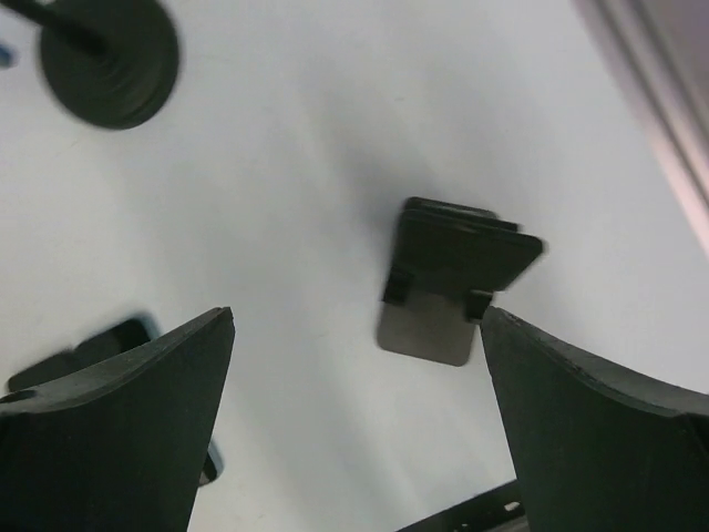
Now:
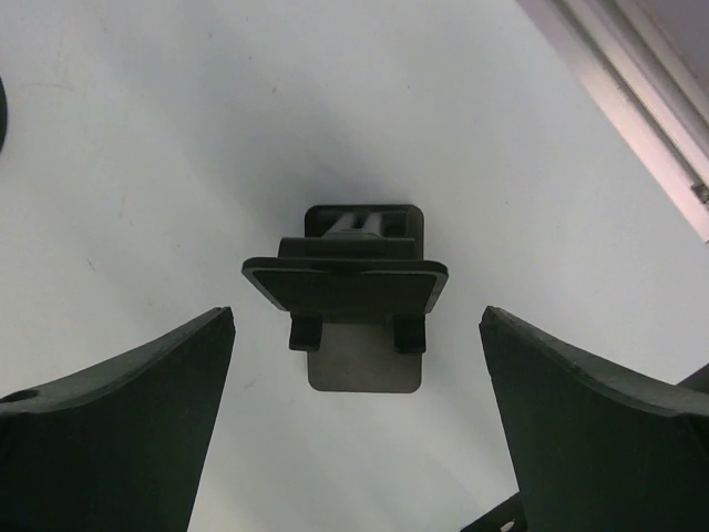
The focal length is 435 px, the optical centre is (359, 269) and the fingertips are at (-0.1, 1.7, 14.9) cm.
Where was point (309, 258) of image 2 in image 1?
[451, 218]
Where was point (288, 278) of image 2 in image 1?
[424, 232]
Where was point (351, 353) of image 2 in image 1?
[415, 321]
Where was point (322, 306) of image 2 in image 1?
[423, 266]
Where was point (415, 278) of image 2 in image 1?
[519, 246]
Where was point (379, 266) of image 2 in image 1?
[500, 233]
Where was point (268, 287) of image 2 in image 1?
[402, 238]
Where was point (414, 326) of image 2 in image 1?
[483, 302]
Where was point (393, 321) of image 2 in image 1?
[466, 295]
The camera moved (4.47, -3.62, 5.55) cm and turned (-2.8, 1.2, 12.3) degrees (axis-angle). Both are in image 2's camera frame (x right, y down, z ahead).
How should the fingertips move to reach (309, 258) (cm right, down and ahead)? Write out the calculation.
Match in image 1: (451, 218)
Lens distortion: small
Corrected for the turn = (451, 218) rotated by (2.8, -1.2, -12.3) degrees = (427, 179)
Disparity in x = 427 - 309 = 118 px
Pixels from centre = 427 - 359 = 68 px
Depth = (focal length * move right - pixels from centre * move ahead) / disparity = (435 * 4.47 - 68 * 5.55) / 118 = (1944.45 - 377.4) / 118 = 1567.05 / 118 = 13.3 cm
Right of the camera = (x - centre x) * depth / focal length = (309 - 359) * 13.3 / 435 = -1.5 cm
Down from the camera = (y - centre y) * depth / focal length = (258 - 269) * 13.3 / 435 = -0.3 cm
From the fingertips = (right, down, depth) - fingertips = (-1.5, -0.3, 13.3) - (-0.1, 1.7, 14.9) = (-1.4, -2.0, -1.6) cm
If I closed now, would that point be between the fingertips? no
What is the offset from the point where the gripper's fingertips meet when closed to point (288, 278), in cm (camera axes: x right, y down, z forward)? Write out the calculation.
Match in image 1: (424, 232)
Lens distortion: small
Corrected for the turn = (424, 232) rotated by (2.8, -1.2, -12.3) degrees = (403, 199)
Disparity in x = 403 - 288 = 115 px
Pixels from centre = 403 - 359 = 44 px
Depth = (focal length * move right - pixels from centre * move ahead) / disparity = (435 * 4.47 - 44 * 5.55) / 115 = (1944.45 - 244.2) / 115 = 1700.25 / 115 = 14.8 cm
Right of the camera = (x - centre x) * depth / focal length = (288 - 359) * 14.8 / 435 = -2.4 cm
Down from the camera = (y - centre y) * depth / focal length = (278 - 269) * 14.8 / 435 = 0.3 cm
From the fingertips = (right, down, depth) - fingertips = (-2.4, 0.3, 14.8) - (-0.1, 1.7, 14.9) = (-2.3, -1.4, -0.1) cm
If I closed now, would that point be between the fingertips? maybe
